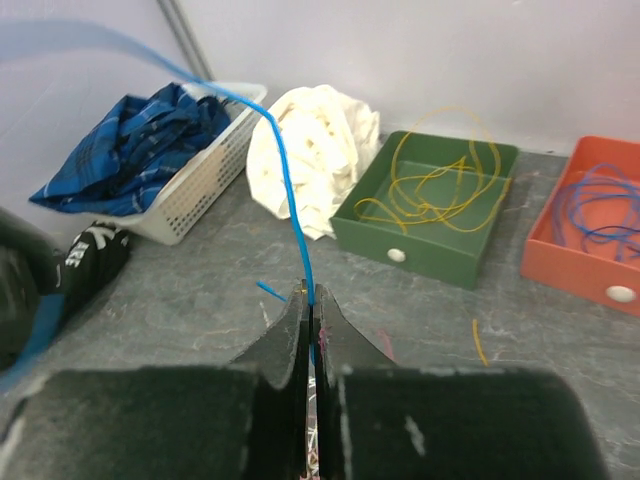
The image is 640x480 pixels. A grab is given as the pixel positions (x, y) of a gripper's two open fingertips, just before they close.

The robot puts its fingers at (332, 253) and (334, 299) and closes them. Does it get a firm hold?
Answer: No

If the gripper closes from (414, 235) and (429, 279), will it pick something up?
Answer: Yes

